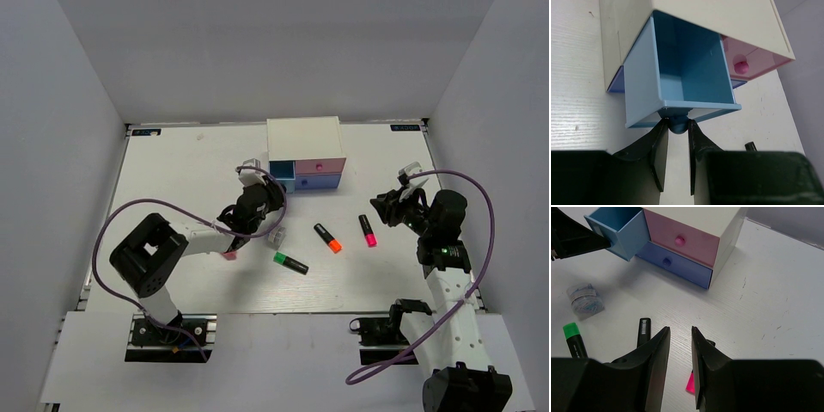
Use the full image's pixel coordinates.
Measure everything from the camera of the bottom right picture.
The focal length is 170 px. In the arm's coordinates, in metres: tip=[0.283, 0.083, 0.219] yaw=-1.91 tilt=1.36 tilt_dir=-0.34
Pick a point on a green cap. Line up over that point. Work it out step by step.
Green cap: pixel (571, 330)
Where the gripper would land: (683, 367)
Offset right in the picture ≈ -0.237 m
Offset up in the picture ≈ 0.068 m
Picture right, in the arm's axes = (cos(yaw), sin(yaw)) = (cos(-1.91), sin(-1.91)) = (-0.333, -0.943)
Picture up, in the arm's axes = (-sin(yaw), cos(yaw)) = (0.943, -0.333)
Move = offset right * picture right + offset up * picture up = -0.237 * (-0.333, -0.943) + 0.068 * (0.943, -0.333) = (0.143, 0.201) m
Goal = tip + move = (0.283, 0.083) + (0.143, 0.201) = (0.426, 0.284) m
Distance to move = sqrt(0.143^2 + 0.201^2) = 0.247 m
Lined up before the move (within 0.02 m)? 0.247 >= 0.02, so no
